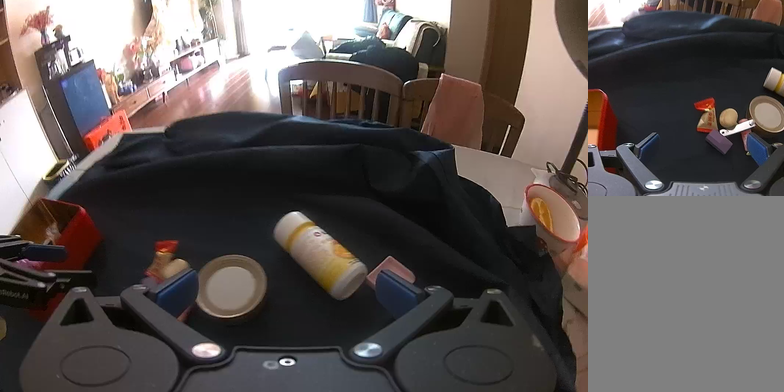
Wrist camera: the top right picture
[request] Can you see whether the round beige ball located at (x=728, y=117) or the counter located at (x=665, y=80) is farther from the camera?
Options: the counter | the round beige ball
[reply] the counter
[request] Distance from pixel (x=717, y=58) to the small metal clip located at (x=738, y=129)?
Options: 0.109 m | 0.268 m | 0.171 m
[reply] 0.171 m
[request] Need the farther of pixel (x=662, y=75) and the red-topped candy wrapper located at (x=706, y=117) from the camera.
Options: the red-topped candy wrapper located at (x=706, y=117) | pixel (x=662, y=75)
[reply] pixel (x=662, y=75)
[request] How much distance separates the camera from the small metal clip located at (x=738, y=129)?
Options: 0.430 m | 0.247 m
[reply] 0.247 m
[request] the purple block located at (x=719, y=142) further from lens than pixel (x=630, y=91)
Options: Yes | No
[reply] No
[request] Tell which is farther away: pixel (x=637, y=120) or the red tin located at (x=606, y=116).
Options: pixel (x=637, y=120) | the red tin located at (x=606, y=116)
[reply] pixel (x=637, y=120)
